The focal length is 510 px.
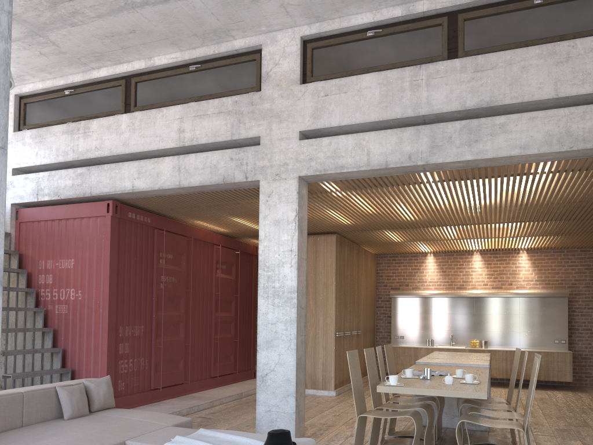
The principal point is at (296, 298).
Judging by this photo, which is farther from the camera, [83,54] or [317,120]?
[83,54]

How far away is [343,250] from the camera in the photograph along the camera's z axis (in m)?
10.7

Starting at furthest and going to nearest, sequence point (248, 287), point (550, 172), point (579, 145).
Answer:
point (248, 287)
point (550, 172)
point (579, 145)

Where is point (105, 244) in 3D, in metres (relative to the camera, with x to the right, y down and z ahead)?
(-2.77, -0.79, 7.38)

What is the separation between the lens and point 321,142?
20.1ft

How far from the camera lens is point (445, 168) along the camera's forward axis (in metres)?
5.80

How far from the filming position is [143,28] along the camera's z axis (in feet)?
20.9

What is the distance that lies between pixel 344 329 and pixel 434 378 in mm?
5115

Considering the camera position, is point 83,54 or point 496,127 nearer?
point 496,127

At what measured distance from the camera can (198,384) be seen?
31.3 ft

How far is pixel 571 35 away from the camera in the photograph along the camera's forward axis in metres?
5.24

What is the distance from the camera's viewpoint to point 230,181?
6547 millimetres

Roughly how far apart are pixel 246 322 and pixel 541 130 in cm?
758

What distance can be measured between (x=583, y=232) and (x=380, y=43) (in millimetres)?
6190

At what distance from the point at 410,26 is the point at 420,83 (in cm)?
74

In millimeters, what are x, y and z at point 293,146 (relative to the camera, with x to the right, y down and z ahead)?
(-39, -1871, 6246)

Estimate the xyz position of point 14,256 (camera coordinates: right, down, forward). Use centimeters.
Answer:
(-438, -65, 790)

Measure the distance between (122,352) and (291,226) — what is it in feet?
11.1

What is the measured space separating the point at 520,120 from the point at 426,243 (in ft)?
20.5

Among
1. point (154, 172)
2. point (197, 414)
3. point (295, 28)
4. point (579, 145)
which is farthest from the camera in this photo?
point (197, 414)

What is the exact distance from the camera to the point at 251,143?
6.72m

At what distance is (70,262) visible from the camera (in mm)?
7630
